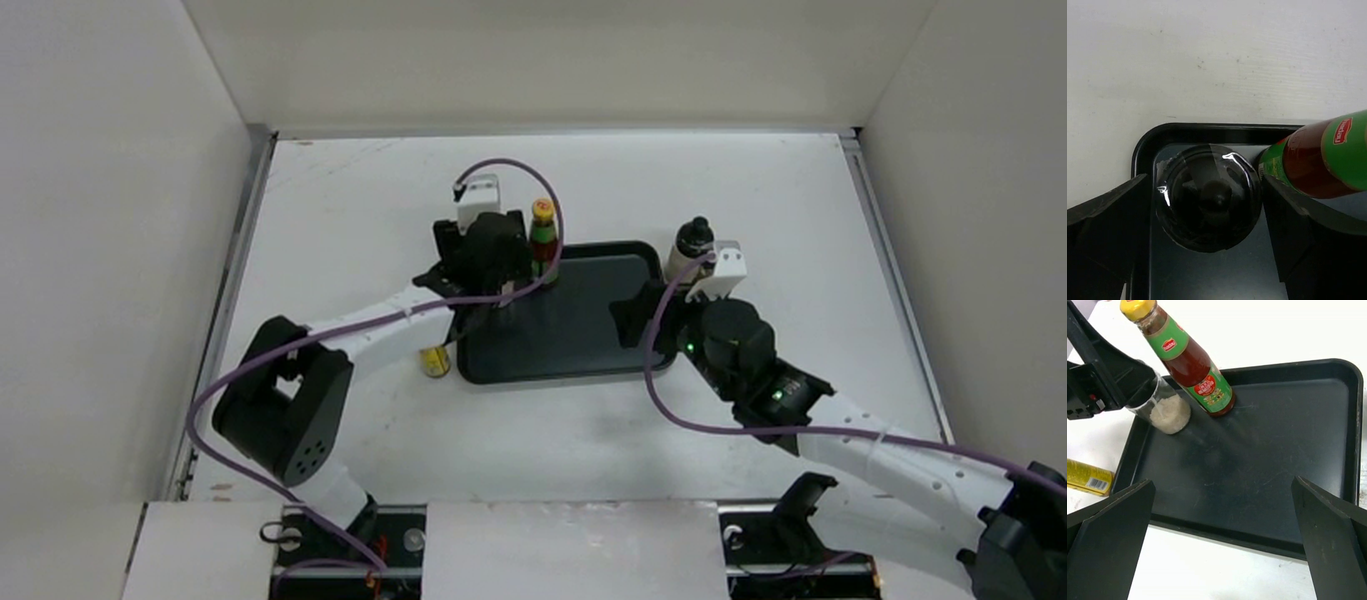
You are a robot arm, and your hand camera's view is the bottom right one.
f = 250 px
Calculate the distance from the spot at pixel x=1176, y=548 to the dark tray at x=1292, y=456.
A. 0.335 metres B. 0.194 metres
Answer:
B. 0.194 metres
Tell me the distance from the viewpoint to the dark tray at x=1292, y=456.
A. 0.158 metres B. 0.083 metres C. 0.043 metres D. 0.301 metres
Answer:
D. 0.301 metres
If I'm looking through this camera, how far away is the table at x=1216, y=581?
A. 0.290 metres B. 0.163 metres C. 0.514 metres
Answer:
A. 0.290 metres
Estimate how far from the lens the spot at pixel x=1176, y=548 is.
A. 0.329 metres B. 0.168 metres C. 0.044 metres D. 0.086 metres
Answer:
A. 0.329 metres
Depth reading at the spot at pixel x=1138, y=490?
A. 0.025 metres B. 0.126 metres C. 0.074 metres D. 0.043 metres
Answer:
B. 0.126 metres
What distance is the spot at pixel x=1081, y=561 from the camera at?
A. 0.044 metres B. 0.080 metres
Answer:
B. 0.080 metres
